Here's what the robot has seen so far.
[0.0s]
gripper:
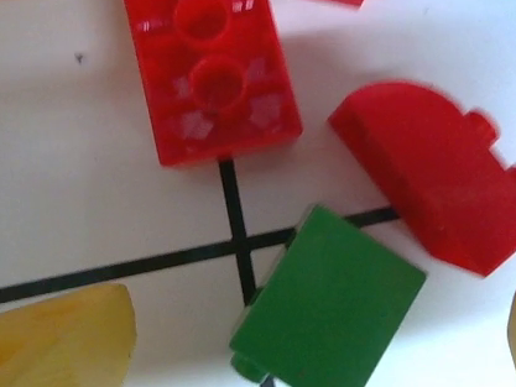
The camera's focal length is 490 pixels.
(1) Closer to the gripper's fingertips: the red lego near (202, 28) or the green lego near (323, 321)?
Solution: The green lego
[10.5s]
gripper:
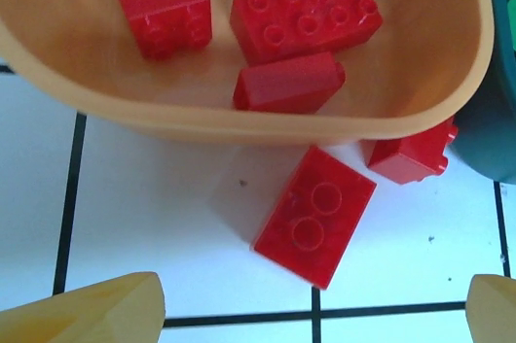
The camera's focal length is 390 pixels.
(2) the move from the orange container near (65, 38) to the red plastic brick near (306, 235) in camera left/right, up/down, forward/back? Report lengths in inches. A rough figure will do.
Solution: Right 3 inches, down 3 inches and forward 1 inch
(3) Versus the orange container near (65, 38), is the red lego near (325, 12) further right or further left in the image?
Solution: Right
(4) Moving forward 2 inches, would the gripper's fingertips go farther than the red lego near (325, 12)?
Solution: No
